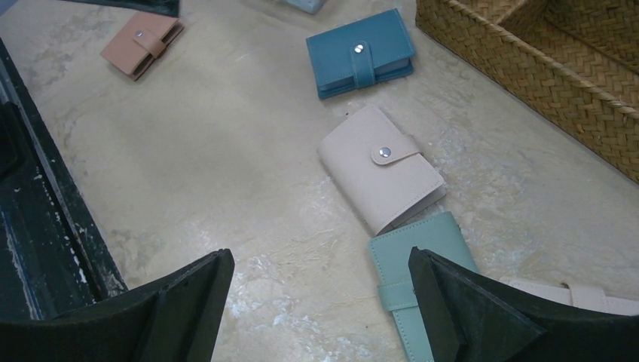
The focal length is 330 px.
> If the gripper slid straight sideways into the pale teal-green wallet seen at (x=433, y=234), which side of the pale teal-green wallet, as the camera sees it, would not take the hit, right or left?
Right.
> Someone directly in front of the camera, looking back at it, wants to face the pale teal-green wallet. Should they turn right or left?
Left.
